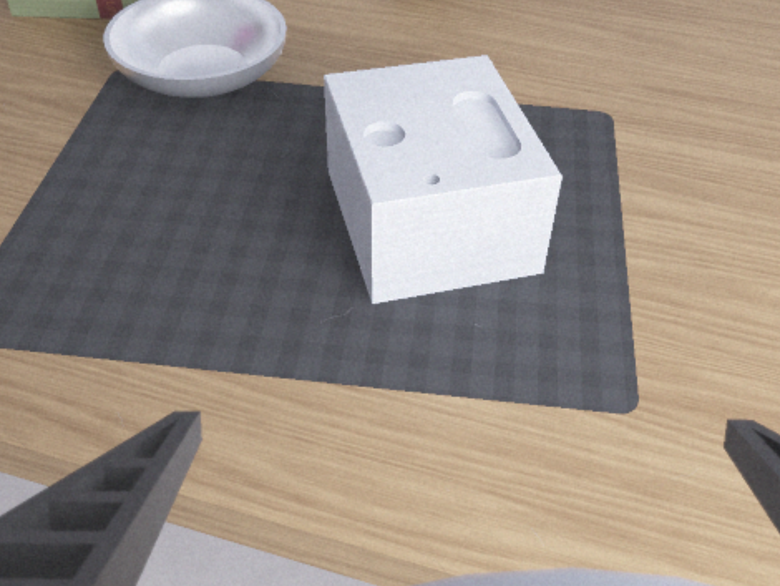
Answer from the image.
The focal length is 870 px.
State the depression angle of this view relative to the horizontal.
46 degrees
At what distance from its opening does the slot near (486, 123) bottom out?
0.4 cm
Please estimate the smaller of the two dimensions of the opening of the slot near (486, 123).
2.0 cm
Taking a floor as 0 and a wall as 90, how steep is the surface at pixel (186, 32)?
33 degrees
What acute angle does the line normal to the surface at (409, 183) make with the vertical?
0 degrees
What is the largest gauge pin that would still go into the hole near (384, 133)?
1.8 cm
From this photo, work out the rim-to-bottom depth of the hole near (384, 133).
0.4 cm
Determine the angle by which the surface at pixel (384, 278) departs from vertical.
0 degrees
